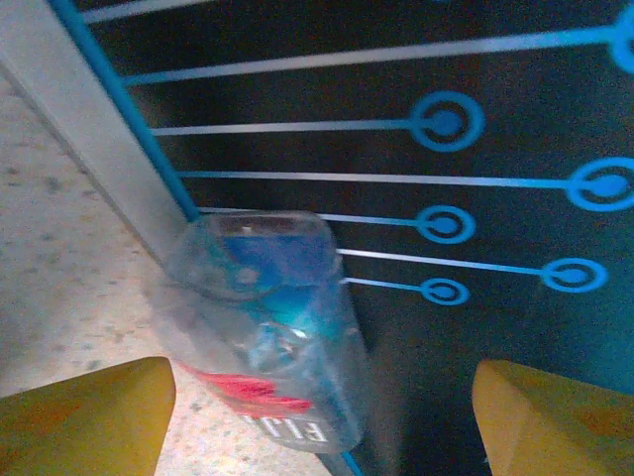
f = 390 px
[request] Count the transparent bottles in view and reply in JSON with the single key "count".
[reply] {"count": 1}
[request] Judge whether pixel (605,336) lies more than 6 centimeters away from the camera. Return a boolean.
[reply] True
[request] How much more distant from the viewpoint is pixel (621,324) than pixel (400,155) (cm)?
[reply] ~2.2 centimeters
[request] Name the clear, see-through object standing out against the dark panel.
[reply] a plastic water bottle
[request] Which of pixel (153,403) and the bottle at (273,327) is the camera farther from?
[reply] The bottle at (273,327)
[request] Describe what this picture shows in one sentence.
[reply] A clear Fiji water bottle lies between two yellowish gripper fingers, over a speckled pale surface and a dark panel decorated with blue and white lines ending in ringed dots.
